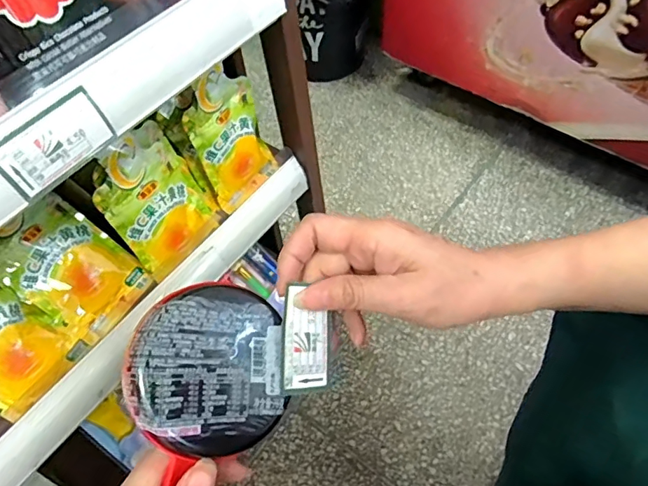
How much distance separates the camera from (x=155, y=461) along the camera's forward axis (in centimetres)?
24.5

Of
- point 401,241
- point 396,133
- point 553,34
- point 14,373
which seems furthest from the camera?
point 396,133

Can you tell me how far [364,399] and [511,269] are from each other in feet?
1.587

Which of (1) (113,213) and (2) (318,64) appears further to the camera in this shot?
(2) (318,64)

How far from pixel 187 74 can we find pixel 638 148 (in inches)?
31.41

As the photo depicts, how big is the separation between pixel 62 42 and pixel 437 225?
0.731 m

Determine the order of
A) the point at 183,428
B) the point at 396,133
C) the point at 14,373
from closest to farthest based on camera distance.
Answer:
the point at 183,428, the point at 14,373, the point at 396,133

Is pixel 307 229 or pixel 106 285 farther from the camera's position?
pixel 106 285

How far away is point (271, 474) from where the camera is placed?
2.159 ft

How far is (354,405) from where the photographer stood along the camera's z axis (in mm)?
710

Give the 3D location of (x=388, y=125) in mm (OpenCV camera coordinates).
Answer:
(141, -257, 1051)

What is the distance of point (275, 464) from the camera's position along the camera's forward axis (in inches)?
26.15

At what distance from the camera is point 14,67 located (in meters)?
0.246

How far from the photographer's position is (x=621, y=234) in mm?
311

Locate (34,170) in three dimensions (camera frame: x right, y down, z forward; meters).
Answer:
(-0.157, -0.039, 0.260)

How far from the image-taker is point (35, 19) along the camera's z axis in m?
0.245

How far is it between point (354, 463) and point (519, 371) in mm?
285

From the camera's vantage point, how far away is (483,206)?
920mm

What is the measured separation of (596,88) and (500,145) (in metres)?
0.239

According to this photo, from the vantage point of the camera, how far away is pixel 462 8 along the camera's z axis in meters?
0.840

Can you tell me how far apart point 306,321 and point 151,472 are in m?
0.111

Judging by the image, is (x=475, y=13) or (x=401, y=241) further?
(x=475, y=13)

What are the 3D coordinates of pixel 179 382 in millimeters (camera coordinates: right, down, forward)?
(-72, 70, 241)
